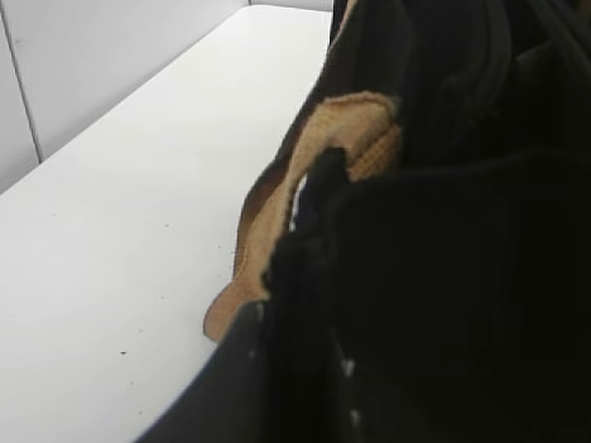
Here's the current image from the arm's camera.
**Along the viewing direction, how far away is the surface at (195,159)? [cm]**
It's about 38.3 centimeters away.

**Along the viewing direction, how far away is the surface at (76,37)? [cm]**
It's about 38.9 centimeters away.

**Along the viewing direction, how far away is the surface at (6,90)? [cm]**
It's about 34.2 centimeters away.

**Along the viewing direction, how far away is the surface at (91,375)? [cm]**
It's about 24.2 centimeters away.

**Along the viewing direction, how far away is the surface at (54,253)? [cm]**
It's about 30.6 centimeters away.

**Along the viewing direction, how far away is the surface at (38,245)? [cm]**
It's about 31.2 centimeters away.

